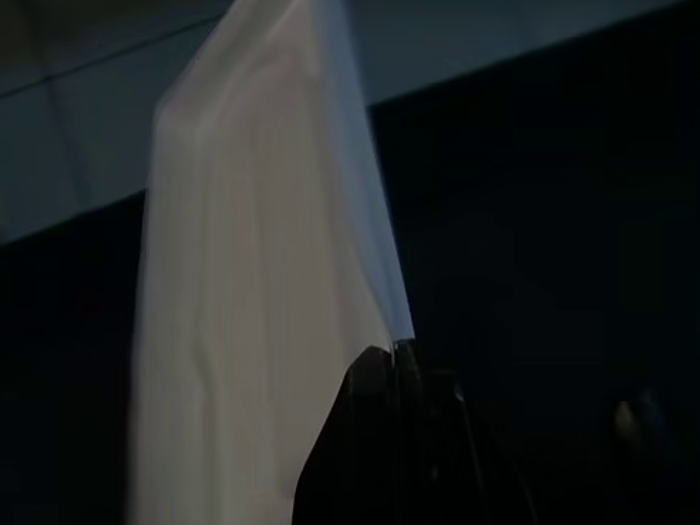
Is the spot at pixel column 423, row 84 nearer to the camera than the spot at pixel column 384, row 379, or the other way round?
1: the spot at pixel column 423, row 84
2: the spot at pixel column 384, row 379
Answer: 2
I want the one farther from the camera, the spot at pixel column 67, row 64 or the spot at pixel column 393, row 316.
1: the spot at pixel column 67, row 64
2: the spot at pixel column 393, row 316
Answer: 1
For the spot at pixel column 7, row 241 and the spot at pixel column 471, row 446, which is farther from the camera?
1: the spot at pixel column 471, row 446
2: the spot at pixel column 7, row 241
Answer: 2
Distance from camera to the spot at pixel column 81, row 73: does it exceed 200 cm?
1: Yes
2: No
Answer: 2
